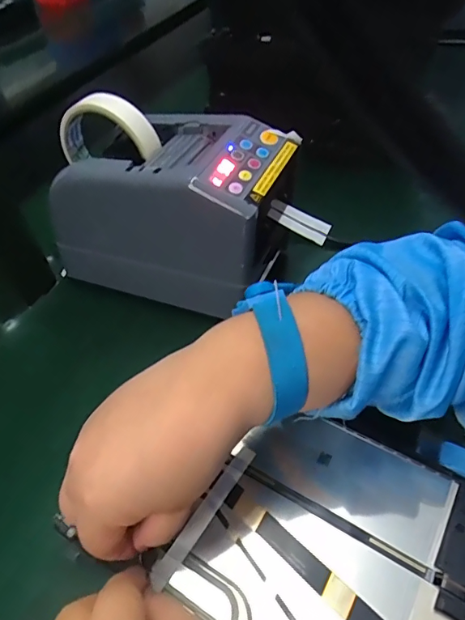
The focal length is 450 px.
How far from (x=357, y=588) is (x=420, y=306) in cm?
15.0

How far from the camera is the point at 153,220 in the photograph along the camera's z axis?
348 millimetres

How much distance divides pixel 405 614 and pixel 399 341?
0.454 ft

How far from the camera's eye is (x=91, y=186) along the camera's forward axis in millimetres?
345

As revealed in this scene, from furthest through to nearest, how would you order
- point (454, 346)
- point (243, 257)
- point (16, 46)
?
point (16, 46) → point (243, 257) → point (454, 346)

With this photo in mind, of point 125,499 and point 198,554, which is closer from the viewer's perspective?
point 125,499

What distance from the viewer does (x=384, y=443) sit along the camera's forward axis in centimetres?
28.5

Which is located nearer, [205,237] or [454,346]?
[454,346]

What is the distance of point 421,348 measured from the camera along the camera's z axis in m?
0.224

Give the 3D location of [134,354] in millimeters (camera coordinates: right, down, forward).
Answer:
(-83, 38, 386)

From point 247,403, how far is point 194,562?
0.106 meters

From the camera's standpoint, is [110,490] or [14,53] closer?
[110,490]

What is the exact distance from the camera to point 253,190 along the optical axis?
0.316 m

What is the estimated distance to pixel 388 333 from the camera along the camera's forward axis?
0.222 meters

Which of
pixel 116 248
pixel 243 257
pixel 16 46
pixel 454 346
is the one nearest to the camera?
pixel 454 346

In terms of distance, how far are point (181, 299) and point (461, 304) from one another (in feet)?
0.759

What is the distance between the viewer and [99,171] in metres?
0.342

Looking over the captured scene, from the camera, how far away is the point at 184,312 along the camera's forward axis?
0.404 m

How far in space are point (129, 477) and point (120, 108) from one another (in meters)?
0.286

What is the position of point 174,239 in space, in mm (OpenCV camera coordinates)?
(-45, -55, 352)

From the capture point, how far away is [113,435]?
21.2cm

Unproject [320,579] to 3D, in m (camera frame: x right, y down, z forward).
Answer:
(0.046, 0.142, 0.240)
